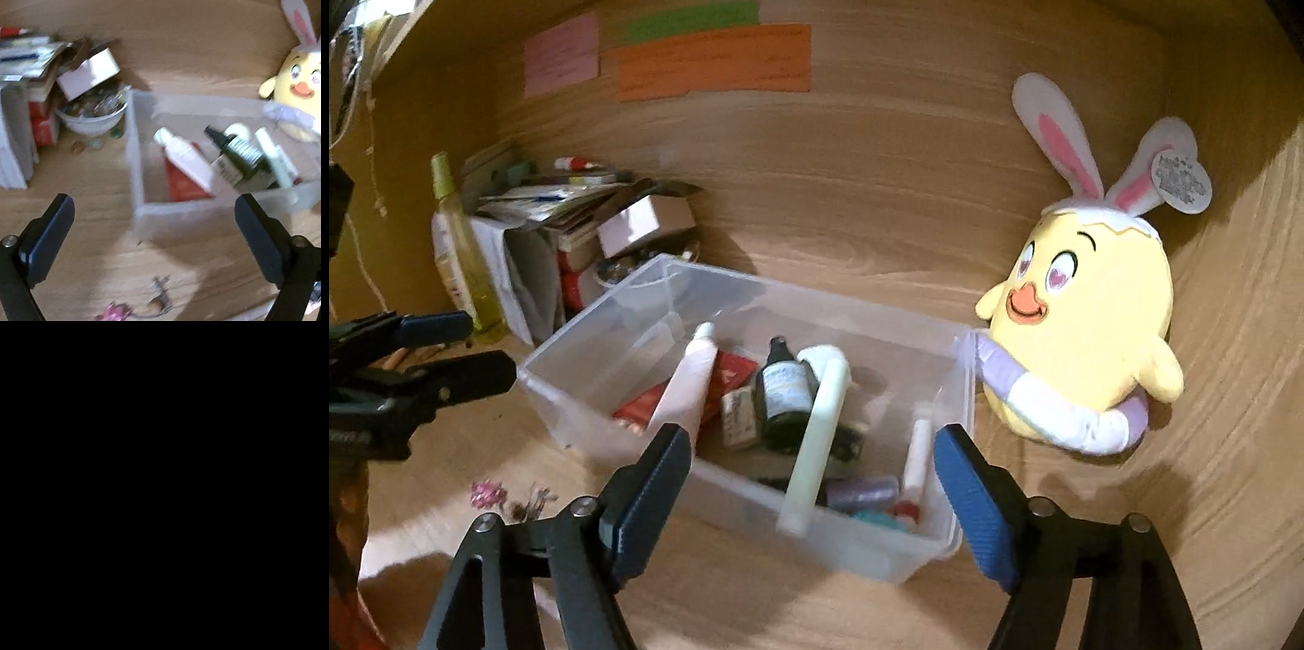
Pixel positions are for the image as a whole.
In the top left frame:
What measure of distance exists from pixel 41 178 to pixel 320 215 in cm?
38.8

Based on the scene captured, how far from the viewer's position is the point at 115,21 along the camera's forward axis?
25.8 cm

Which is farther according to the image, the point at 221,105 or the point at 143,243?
the point at 221,105

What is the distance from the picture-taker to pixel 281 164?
0.243 meters

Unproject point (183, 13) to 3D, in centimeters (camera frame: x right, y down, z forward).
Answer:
(3.6, -21.8, 27.0)

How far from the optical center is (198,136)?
322 mm

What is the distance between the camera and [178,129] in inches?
12.15

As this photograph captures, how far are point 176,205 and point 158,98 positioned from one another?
152 mm

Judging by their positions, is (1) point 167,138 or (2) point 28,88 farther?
(1) point 167,138

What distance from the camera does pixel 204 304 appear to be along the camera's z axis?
0.170 metres

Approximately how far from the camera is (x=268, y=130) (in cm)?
34.1

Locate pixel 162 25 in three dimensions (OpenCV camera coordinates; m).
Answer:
(0.005, -0.200, 0.278)

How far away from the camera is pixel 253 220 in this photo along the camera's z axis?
90 millimetres

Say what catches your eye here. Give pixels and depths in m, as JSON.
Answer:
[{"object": "pink charm", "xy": [114, 317], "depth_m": 0.153}]

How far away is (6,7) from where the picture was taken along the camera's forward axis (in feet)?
0.611

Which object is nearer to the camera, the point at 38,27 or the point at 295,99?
the point at 38,27

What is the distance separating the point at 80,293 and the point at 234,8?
16.93 inches

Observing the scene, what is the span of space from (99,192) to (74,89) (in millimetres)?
128
